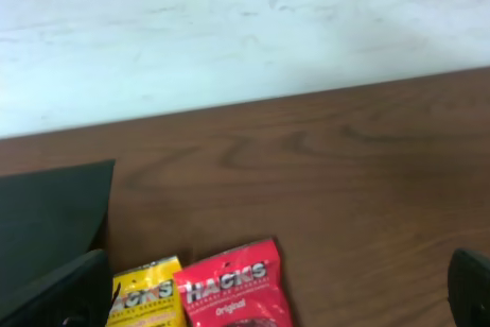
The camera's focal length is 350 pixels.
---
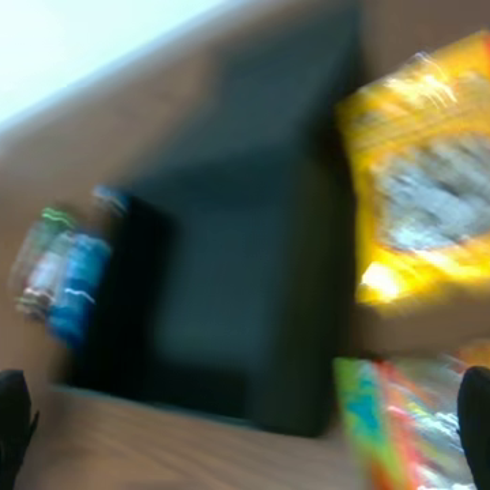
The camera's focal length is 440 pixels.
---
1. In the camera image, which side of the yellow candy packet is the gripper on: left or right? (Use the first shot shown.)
Right
